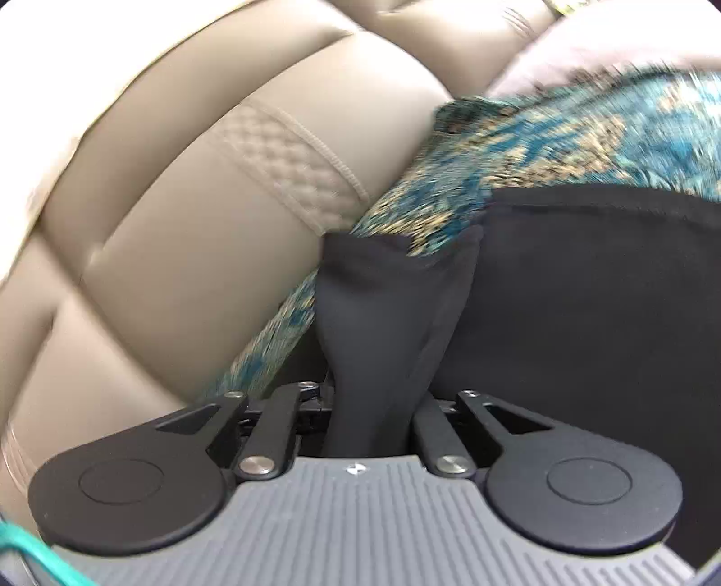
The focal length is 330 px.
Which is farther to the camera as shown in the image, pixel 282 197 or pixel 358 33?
pixel 358 33

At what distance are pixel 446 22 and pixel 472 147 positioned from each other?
440 mm

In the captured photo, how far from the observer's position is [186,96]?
40.8cm

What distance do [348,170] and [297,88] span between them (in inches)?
6.27

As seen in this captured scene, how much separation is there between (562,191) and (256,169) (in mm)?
362

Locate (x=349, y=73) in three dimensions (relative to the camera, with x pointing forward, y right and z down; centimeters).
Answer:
(46.1, -1.2, -33.8)

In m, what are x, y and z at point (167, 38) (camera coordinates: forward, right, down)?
(0.397, -0.328, -0.431)

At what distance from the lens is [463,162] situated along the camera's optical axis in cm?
30.8

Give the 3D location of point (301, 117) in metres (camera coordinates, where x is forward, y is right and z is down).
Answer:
(0.428, -0.077, -0.237)

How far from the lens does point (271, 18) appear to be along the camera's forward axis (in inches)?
17.61

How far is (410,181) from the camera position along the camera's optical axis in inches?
14.95

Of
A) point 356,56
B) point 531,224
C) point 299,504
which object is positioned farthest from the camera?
point 356,56

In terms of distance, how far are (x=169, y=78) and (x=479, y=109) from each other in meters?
0.474

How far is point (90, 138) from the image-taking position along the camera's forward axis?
0.368 metres

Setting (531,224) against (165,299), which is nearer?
(531,224)

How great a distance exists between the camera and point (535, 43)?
1.785 feet

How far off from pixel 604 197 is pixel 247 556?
0.684 feet

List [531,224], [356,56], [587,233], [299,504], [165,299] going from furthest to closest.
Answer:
1. [356,56]
2. [165,299]
3. [531,224]
4. [587,233]
5. [299,504]

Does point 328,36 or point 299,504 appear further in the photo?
point 328,36

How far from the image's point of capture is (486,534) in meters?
0.037

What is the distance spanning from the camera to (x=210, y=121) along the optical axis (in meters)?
0.425

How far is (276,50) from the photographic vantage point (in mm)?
450

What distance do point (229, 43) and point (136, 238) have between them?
352mm
